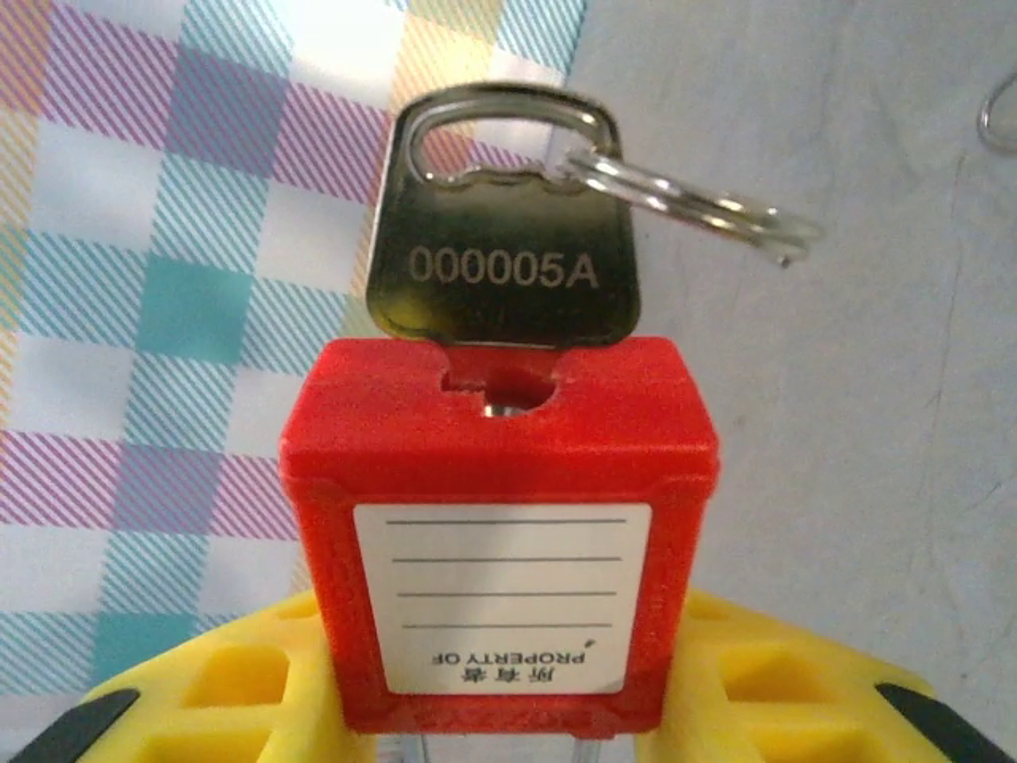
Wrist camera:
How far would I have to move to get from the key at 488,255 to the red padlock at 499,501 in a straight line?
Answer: about 1.0 inches
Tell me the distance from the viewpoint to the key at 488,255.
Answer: about 2.5 inches
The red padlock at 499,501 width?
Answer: about 1.5 inches
